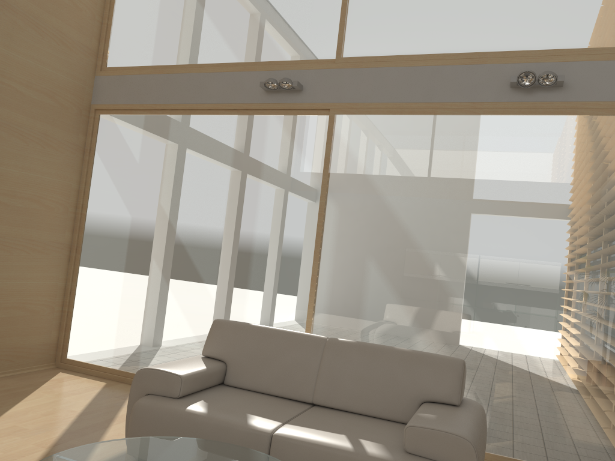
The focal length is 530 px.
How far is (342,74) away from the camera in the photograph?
4542 mm

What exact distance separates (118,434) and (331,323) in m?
1.78

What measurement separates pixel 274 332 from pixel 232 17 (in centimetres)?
307

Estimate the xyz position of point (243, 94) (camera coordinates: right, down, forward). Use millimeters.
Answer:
(-585, -1244, 4872)

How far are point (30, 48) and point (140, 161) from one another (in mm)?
1359

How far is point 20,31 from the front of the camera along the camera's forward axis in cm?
469

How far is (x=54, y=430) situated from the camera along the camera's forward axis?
3613 millimetres

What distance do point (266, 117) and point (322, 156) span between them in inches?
26.4

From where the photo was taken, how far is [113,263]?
525 centimetres

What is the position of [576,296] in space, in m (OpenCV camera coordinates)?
(1.89, 0.47, 3.75)

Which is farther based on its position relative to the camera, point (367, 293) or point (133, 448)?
point (367, 293)

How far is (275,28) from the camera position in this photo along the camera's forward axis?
15.9ft

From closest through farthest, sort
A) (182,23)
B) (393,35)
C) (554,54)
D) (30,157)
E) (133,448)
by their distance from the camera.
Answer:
(133,448) < (554,54) < (393,35) < (30,157) < (182,23)

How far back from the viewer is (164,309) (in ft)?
16.3

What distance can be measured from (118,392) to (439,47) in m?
4.00

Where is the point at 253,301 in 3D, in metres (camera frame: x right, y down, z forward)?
(-0.47, 0.62, 4.67)

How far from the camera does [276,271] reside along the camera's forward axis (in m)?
4.62

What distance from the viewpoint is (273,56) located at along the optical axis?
483 cm

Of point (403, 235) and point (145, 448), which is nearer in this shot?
point (145, 448)

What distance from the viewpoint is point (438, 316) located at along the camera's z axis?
13.4 feet

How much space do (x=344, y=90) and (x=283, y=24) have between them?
2.99 ft

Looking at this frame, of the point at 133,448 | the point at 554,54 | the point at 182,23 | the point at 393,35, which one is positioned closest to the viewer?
the point at 133,448

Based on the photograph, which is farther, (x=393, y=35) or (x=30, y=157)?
(x=30, y=157)
